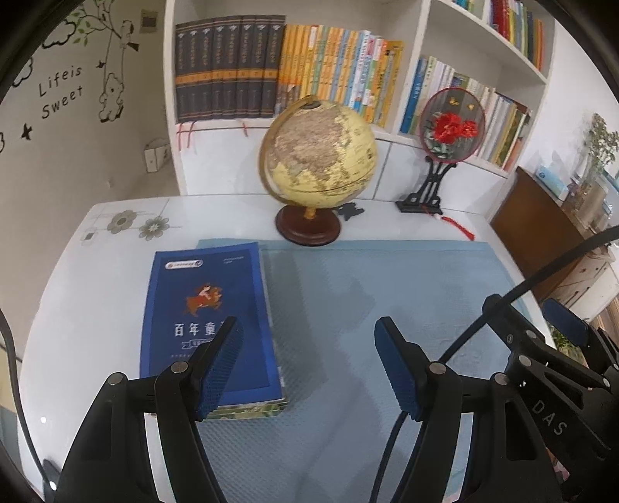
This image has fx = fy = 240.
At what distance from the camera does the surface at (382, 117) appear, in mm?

484 mm

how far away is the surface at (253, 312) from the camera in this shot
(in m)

0.277 m

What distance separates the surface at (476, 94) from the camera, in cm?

39.9 cm

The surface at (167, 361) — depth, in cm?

21.7 cm

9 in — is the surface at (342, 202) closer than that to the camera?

No

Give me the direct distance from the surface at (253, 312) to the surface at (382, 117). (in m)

0.516 m

